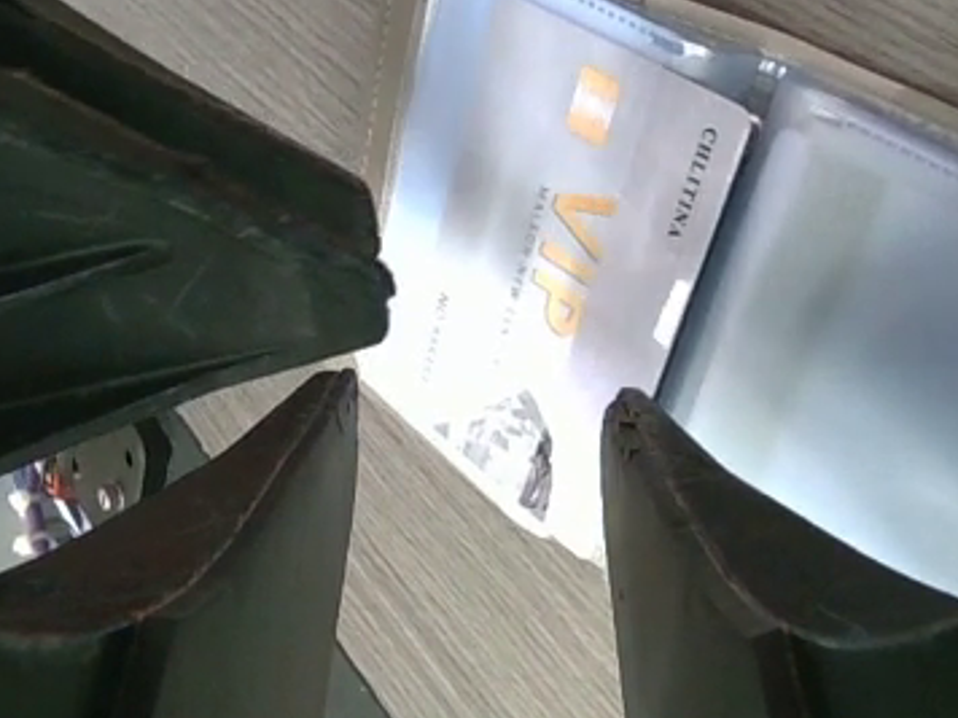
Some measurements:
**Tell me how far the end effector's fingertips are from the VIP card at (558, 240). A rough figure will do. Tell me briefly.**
The VIP card at (558, 240) lies roughly 4cm from the fingertips.

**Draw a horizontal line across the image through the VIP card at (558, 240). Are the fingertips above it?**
No.

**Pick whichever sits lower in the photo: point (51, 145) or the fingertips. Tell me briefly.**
The fingertips are lower in the photo.

